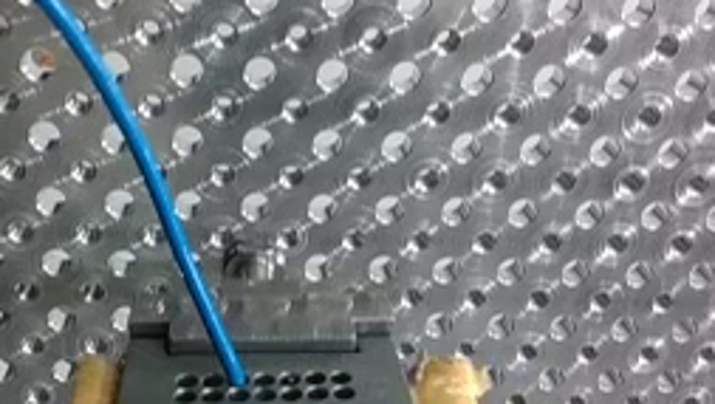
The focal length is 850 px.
<question>Let me know the depth of the perforated table located at x=580, y=114. (in m)</question>
<answer>Approximately 0.252 m.</answer>
<question>Quick one: depth of the spot at pixel x=521, y=348 in m?</question>
<answer>0.285 m from the camera.</answer>
<question>Tell me how far into the scene the spot at pixel x=453, y=173 sits, measured from the camera. (in m)</question>
<answer>0.254 m.</answer>
<question>i need the depth for the spot at pixel x=371, y=179
(in m)</question>
<answer>Looks like 0.252 m.</answer>
